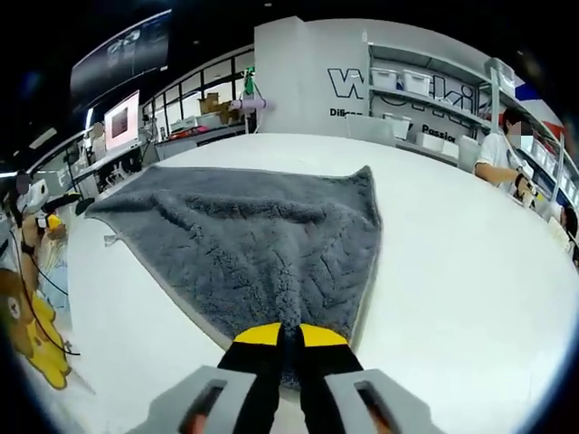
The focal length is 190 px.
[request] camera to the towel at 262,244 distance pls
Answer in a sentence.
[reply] It's about 0.6 feet away.
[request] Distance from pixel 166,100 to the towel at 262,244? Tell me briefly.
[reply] Somewhere around 19.4 feet.
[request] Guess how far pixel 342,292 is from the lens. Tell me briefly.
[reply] Looks like 0.4 feet.
